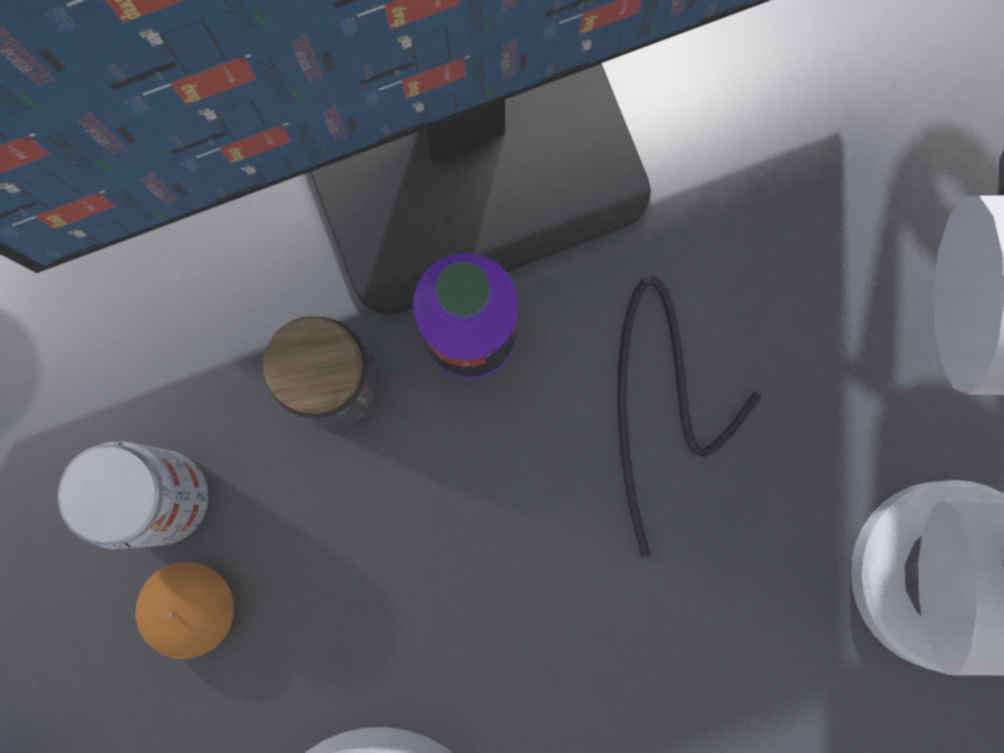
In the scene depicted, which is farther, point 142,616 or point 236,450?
point 236,450

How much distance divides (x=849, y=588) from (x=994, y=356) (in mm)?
332

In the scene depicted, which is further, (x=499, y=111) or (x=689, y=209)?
(x=689, y=209)

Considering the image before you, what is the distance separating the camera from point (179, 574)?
2.761 ft

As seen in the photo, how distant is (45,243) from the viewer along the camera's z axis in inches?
29.29

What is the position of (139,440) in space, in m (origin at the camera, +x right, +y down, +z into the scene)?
(-0.250, 0.044, 0.899)

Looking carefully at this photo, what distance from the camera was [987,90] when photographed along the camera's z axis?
925 mm

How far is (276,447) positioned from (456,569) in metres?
0.150

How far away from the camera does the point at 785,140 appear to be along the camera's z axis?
92.1cm

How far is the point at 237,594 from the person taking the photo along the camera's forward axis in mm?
888

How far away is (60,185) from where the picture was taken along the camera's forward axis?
2.186 feet

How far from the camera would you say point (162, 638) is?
32.75 inches

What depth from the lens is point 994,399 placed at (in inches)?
35.49

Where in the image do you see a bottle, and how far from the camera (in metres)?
(467, 314), 0.722 metres

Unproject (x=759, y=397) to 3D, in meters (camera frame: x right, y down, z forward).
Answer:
(0.177, 0.015, 0.896)

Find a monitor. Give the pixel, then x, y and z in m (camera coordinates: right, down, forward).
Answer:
(318, 95), at (-0.096, -0.146, 0.678)

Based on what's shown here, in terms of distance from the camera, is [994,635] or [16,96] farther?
[994,635]

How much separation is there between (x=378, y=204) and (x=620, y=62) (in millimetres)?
200

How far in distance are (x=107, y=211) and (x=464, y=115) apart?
0.236 metres
